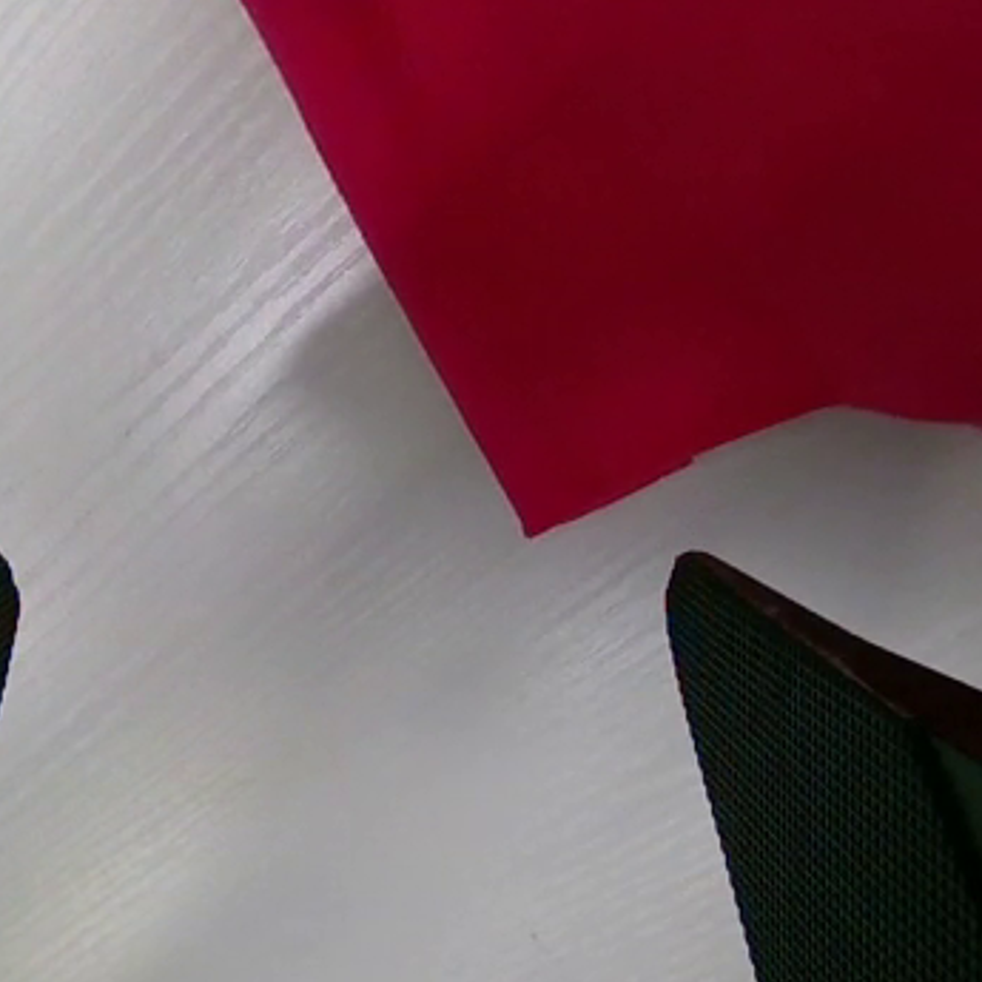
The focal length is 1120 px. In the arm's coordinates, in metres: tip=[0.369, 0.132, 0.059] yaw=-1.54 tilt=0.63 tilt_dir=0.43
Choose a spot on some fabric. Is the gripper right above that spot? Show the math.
Fabric: at (752, 92)
Where the gripper would land: (411, 470)
Offset right in the picture ~ 0.049 m
Offset up in the picture ~ 0.063 m
Picture right, in the arm's axes = (cos(yaw), sin(yaw)) = (cos(-1.54), sin(-1.54)) = (0.031, -1.000)
Picture up, in the arm's axes = (-sin(yaw), cos(yaw)) = (1.000, 0.031)
Move = offset right * picture right + offset up * picture up = 0.049 * (0.031, -1.000) + 0.063 * (1.000, 0.031) = (0.065, -0.047) m
Goal = tip + move = (0.369, 0.132) + (0.065, -0.047) = (0.434, 0.085) m
Length of the move = sqrt(0.065**2 + (-0.047)**2) = 0.080 m
Lined up (within 0.02 m)? 0.080 >= 0.02, so no
